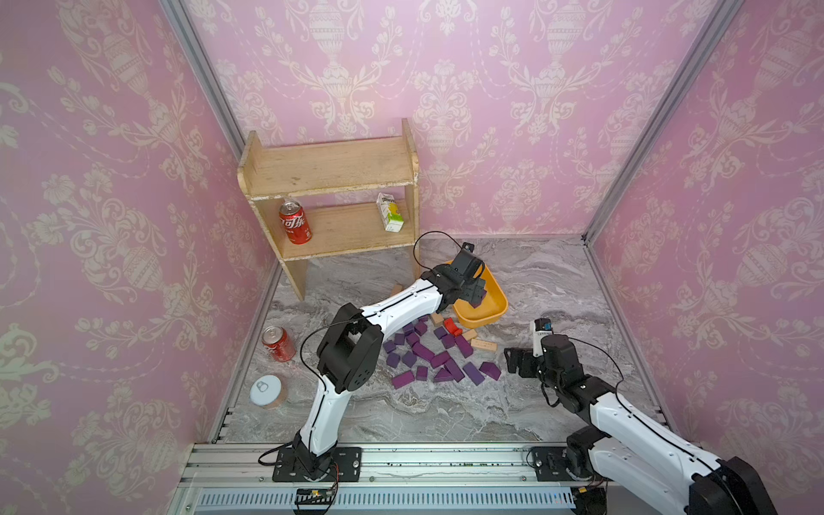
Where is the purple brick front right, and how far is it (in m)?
(476, 376), 0.887 m
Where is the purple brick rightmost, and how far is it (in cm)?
(490, 369), 88.0 cm
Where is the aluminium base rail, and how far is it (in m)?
(396, 478), 0.741 m
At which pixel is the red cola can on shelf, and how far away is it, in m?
(294, 219), 0.839 m
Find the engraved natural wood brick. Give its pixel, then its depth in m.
(475, 343), 0.941 m
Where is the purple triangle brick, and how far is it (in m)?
(443, 375), 0.871 m
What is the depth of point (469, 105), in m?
0.878
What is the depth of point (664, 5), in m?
0.707
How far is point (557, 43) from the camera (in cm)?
76.6
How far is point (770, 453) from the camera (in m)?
0.628
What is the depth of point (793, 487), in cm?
59.3
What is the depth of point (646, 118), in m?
0.904
